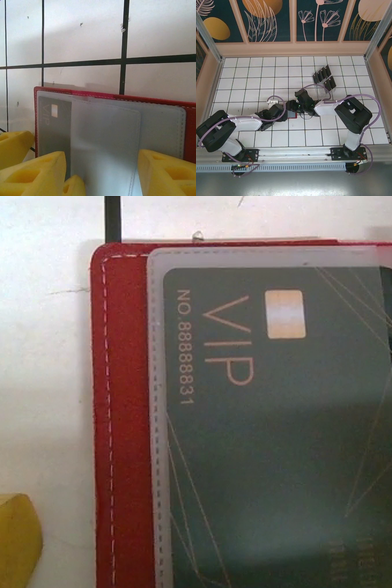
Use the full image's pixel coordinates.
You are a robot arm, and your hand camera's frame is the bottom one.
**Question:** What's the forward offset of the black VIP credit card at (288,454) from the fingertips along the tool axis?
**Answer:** 0.3 in

